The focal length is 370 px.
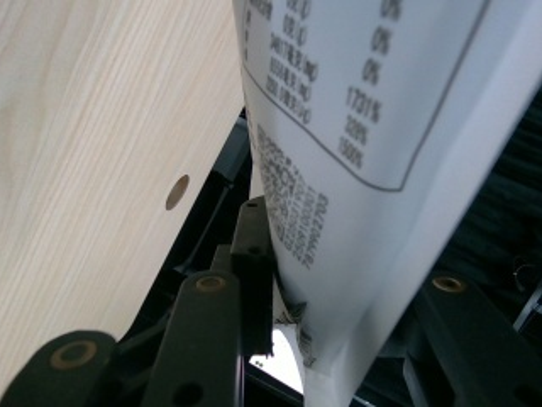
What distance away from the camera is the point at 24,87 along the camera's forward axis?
180 mm

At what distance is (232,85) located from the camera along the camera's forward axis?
43.6cm

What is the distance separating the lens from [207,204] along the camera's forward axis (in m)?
1.351

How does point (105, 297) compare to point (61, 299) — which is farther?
point (105, 297)

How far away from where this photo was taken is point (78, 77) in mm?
208

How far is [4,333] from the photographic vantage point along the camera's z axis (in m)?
0.269

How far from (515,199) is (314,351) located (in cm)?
174.6

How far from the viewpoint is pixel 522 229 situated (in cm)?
152.7

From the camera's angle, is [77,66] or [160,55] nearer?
[77,66]

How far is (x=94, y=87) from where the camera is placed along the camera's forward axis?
22.4 centimetres

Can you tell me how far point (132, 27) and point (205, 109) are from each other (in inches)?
6.76

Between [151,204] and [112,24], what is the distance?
215mm

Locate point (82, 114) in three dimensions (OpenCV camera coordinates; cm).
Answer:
(-11.5, -5.4, 22.6)

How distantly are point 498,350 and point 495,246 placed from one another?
1.759 meters

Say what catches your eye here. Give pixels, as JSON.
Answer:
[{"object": "carton", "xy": [358, 153]}]

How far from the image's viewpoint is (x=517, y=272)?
1517mm

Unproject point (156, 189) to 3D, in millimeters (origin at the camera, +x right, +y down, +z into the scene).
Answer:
(-119, -15, 387)

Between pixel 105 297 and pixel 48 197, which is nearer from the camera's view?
pixel 48 197
